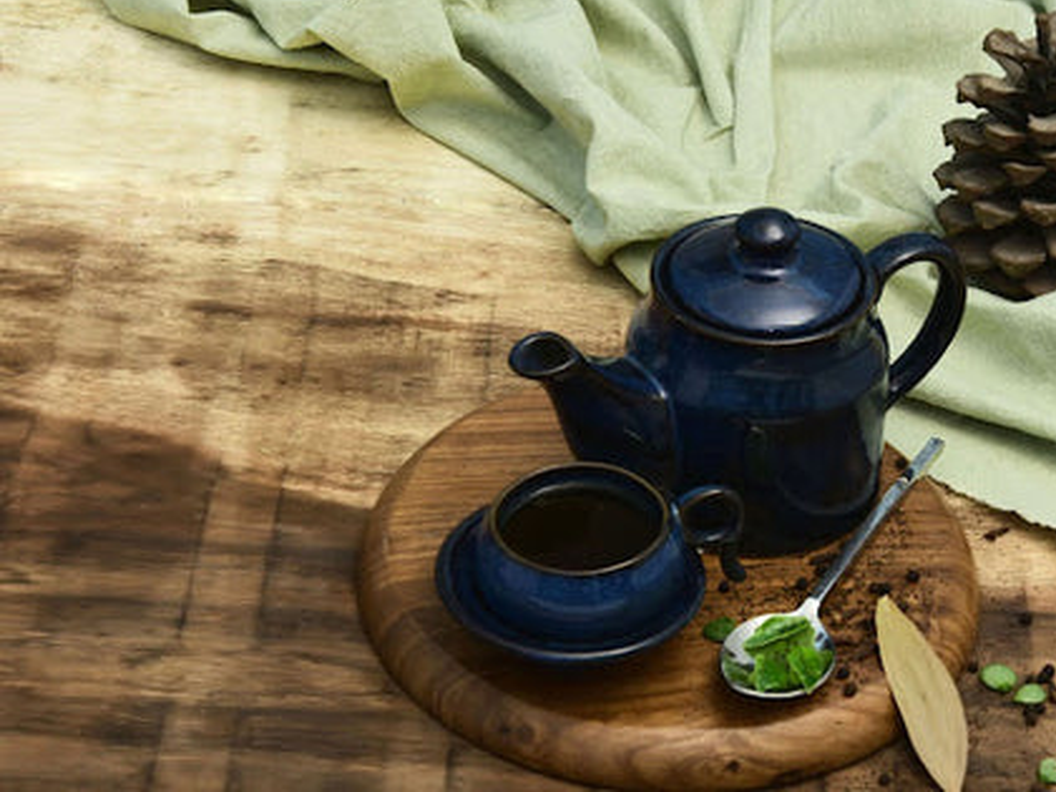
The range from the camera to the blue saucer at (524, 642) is 1.131 m.
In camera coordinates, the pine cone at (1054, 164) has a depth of 1.368 m.
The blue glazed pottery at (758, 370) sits 1.155 m from the camera.
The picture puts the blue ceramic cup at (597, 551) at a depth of 1.154 m.
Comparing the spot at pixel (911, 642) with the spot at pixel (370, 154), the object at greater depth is the spot at pixel (370, 154).
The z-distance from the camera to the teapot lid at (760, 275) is 1.156 m.
